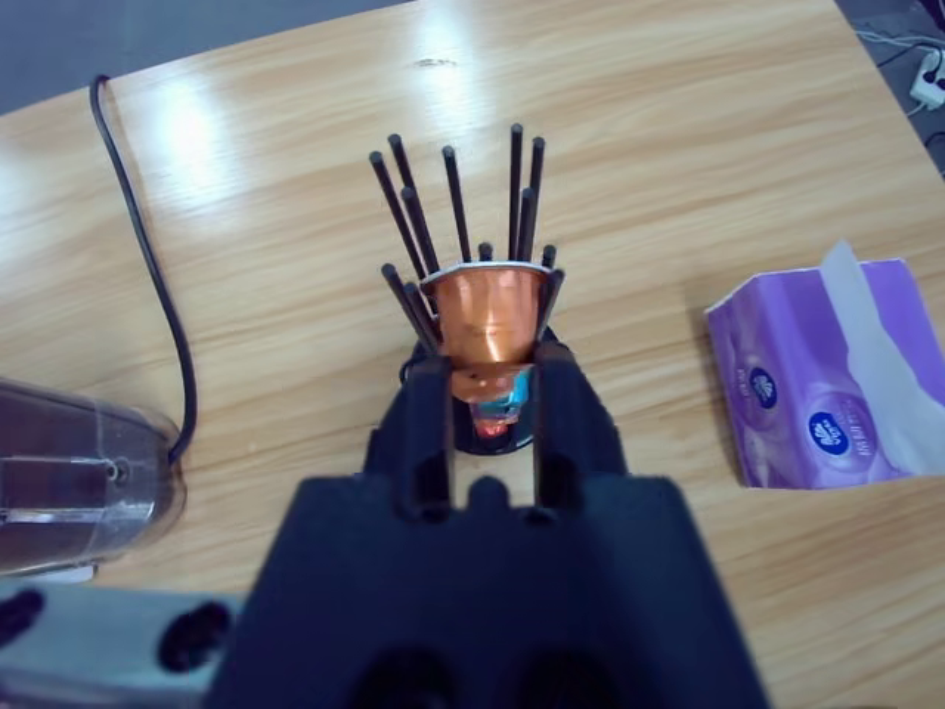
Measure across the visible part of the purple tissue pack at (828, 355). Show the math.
Physical size ≈ 11.8 cm
Endpoints: (810, 270), (856, 485)
Size in pixels = √((856 − 810)² + (485 − 270)²) = 220 px
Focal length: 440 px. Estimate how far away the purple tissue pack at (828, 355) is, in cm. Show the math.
Depth = focal length × physical size ÷ size in pixels = 440 × 11.8 ÷ 220 = 23.6 cm
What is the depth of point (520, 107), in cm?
35.9
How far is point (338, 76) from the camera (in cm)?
37.0
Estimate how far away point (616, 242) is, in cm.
32.8
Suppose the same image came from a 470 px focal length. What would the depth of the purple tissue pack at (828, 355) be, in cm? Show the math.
Depth = focal length × physical size ÷ size in pixels = 470 × 11.8 ÷ 220 = 25.2 cm
